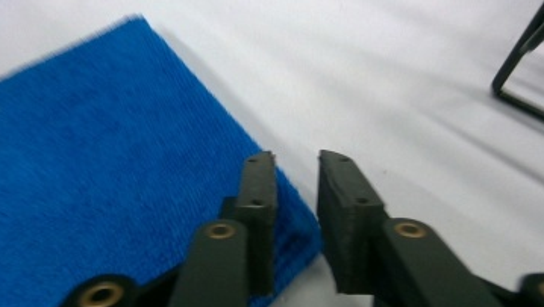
Operator: Please report the distance between the lens and the spot at pixel x=509, y=111. Reply in plain English.
Robot: The spot at pixel x=509, y=111 has a depth from the camera of 137 mm.
Operator: i need the depth for the spot at pixel x=393, y=254
Reply in plain English.
Robot: Along the camera's viewing axis, the spot at pixel x=393, y=254 is 62 mm out.
Operator: How far does the spot at pixel x=128, y=153 lie from the point of view of this shot? Reply in plain English.
Robot: Along the camera's viewing axis, the spot at pixel x=128, y=153 is 125 mm out.
Operator: Taking the spot at pixel x=364, y=256 as the reference, how far behind it is the spot at pixel x=472, y=239 in depth? Reply in plain English.
Robot: Seen from the camera, the spot at pixel x=472, y=239 lies further off than the spot at pixel x=364, y=256 by about 39 mm.
Operator: From the camera's point of view, which is nearer: the spot at pixel x=140, y=43 or the spot at pixel x=258, y=189? Reply in plain English.
Robot: Of the two, the spot at pixel x=140, y=43 and the spot at pixel x=258, y=189, the one nearest the camera is the spot at pixel x=258, y=189.
Operator: I need the actual distance from the spot at pixel x=393, y=254 to the spot at pixel x=140, y=43, not the on-screen one. Reply in plain English.
Robot: The vector from the spot at pixel x=393, y=254 to the spot at pixel x=140, y=43 has a length of 160 mm.
